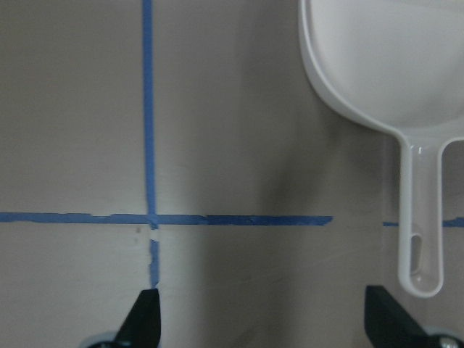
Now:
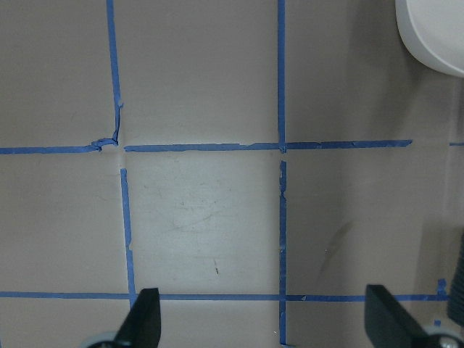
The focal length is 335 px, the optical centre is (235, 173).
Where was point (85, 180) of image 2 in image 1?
hidden
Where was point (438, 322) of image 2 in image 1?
out of view
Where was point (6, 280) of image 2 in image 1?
out of view
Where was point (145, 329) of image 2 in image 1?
on the gripper
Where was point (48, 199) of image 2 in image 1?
out of view
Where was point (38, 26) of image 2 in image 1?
out of view
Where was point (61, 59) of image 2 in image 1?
out of view
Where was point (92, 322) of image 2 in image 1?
out of view
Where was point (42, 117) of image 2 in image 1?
out of view
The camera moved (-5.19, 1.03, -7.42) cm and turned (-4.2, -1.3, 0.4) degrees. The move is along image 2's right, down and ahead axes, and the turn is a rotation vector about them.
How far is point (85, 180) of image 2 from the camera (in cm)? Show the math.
In image 1: hidden, so can't triangulate
Estimated depth ≈ 51.1 cm
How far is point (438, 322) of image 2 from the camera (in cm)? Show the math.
In image 1: out of view, so can't triangulate
Estimated depth ≈ 51.6 cm
